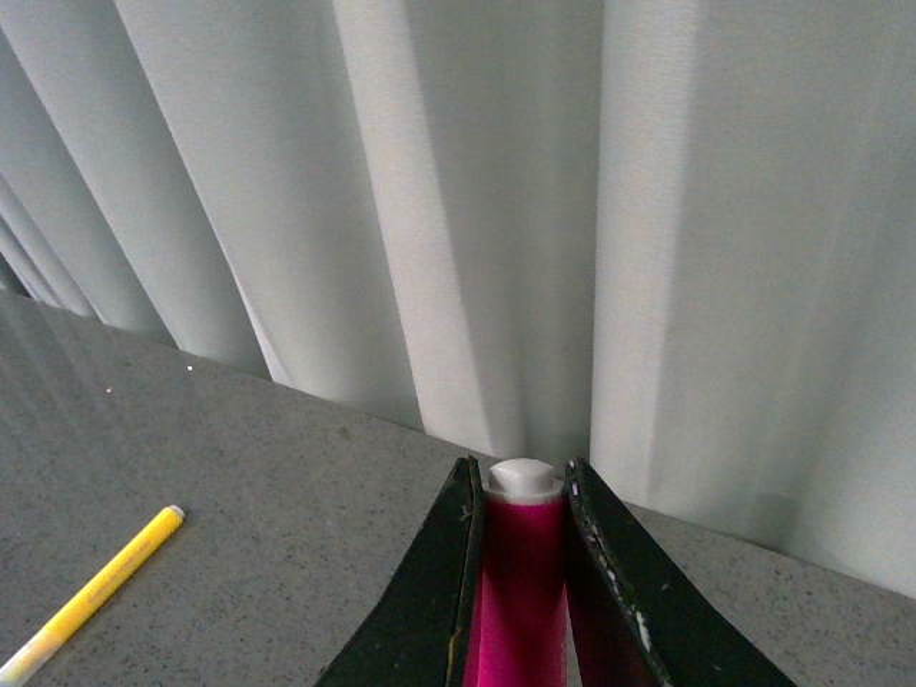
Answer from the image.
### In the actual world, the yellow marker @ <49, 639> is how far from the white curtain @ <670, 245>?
Around 41.6 centimetres.

